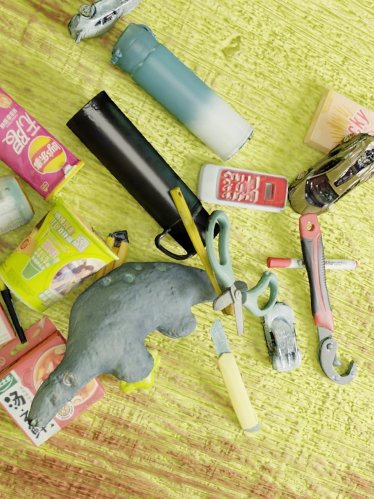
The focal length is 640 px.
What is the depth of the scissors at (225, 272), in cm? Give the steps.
Edge pixels: (207, 223), (274, 305)
Actual span across the line of sight ~ 14.6 cm
Apparent span = sqrt((274 - 207)**2 + (305 - 223)**2) = 106 px
Distance = focal length * actual span / apparent span = 640 * 14.6 / 106 = 88.2 cm
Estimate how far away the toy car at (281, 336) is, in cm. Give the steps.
Edge pixels: (276, 302), (289, 370)
Actual span across the line of sight ~ 10.3 cm
Apparent span = sqrt((289 - 276)**2 + (370 - 302)**2) = 69 px
Distance = focal length * actual span / apparent span = 640 * 10.3 / 69 = 95.5 cm
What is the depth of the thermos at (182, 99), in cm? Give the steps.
Edge pixels: (119, 36), (244, 145)
Actual span across the line of sight ~ 22.5 cm
Apparent span = sqrt((244 - 119)**2 + (145 - 36)**2) = 166 px
Distance = focal length * actual span / apparent span = 640 * 22.5 / 166 = 86.7 cm
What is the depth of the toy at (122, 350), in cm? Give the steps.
Edge pixels: (32, 428), (193, 266)
Actual span across the line of sight ~ 29.7 cm
Apparent span = sqrt((193 - 32)**2 + (428 - 266)**2) = 228 px
Distance = focal length * actual span / apparent span = 640 * 29.7 / 228 = 83.4 cm
